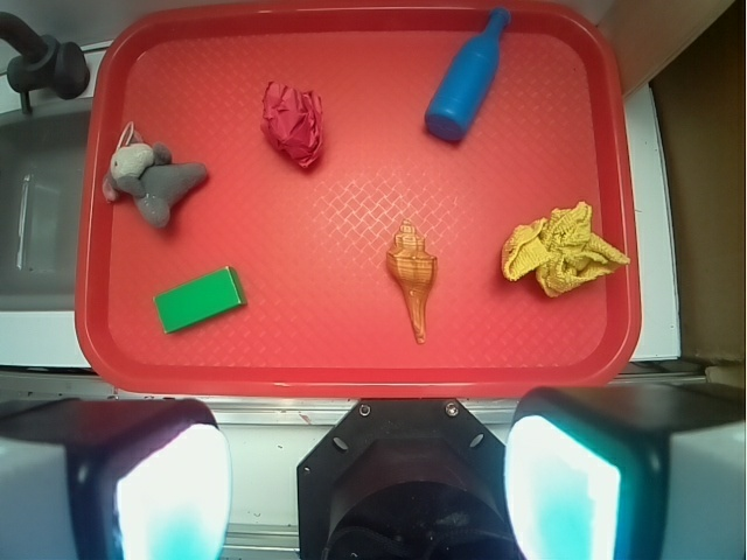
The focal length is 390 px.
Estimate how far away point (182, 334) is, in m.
0.28
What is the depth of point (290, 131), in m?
0.25
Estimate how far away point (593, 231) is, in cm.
26.9
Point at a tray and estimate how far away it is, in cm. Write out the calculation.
Location: (349, 362)
Edges: (84, 198), (632, 198)
Size in pixels = 632 − 84 = 548 px
Real size ≈ 40.1 cm
Depth = focal length × real size ÷ size in pixels = 390 × 40.1 ÷ 548 = 28.5 cm
